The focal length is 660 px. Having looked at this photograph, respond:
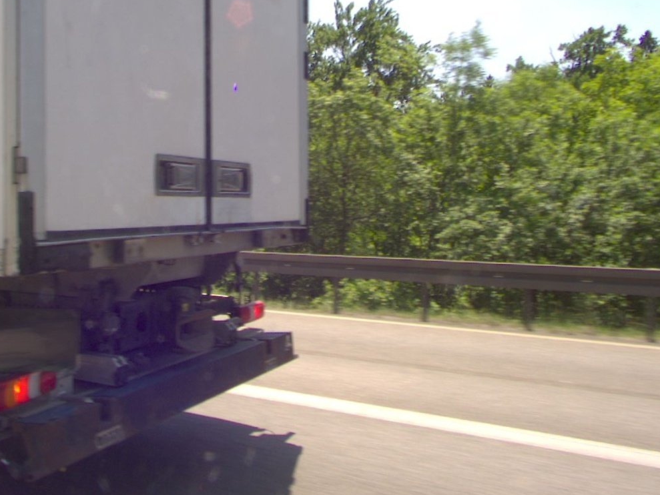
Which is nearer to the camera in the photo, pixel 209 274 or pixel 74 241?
pixel 74 241

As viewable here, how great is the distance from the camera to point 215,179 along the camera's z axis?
312 centimetres

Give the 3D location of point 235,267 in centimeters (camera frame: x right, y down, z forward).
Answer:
(-56, 12, 387)

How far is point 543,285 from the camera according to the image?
8687 millimetres

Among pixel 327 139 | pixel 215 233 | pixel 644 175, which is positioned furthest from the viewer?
pixel 644 175

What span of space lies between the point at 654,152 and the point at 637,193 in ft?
3.56

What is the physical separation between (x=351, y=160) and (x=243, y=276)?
14492 mm

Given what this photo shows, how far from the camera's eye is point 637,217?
15.0 metres

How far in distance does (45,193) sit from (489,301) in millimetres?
16499

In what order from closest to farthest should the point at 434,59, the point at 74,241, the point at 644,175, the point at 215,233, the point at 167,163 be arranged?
the point at 74,241, the point at 167,163, the point at 215,233, the point at 644,175, the point at 434,59

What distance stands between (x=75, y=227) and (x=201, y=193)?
839mm

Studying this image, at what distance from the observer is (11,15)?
7.34 ft

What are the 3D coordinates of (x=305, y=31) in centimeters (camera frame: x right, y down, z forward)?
(-15, -130, 406)

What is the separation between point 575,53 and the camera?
4244 cm

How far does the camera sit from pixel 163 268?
275cm

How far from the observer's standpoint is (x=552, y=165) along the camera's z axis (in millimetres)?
17354

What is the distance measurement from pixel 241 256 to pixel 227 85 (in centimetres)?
86

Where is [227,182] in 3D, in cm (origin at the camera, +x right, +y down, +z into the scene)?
(-50, -31, 318)

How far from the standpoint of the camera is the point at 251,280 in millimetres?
3825

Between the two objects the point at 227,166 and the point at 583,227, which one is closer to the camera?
the point at 227,166

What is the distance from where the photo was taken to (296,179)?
3.98m

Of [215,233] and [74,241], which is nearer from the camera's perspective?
[74,241]

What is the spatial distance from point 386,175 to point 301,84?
14.8 metres
